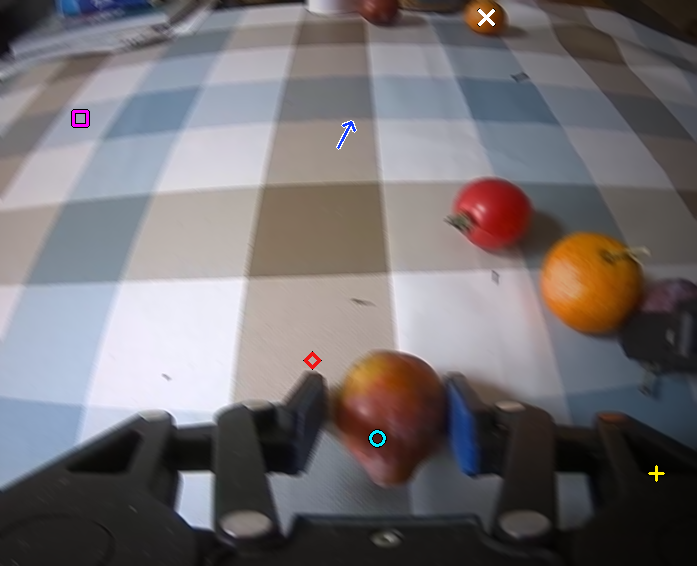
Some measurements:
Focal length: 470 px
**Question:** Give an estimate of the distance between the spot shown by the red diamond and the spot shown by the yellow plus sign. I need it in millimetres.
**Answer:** 130

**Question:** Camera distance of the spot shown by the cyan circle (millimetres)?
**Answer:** 126

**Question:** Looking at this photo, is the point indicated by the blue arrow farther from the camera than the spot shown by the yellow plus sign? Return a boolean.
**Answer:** true

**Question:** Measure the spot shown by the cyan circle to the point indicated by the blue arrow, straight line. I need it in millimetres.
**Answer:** 213

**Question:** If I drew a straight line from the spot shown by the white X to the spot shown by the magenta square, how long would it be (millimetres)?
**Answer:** 356

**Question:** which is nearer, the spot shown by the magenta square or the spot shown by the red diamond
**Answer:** spot shown by the red diamond

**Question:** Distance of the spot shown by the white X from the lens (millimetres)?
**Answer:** 367

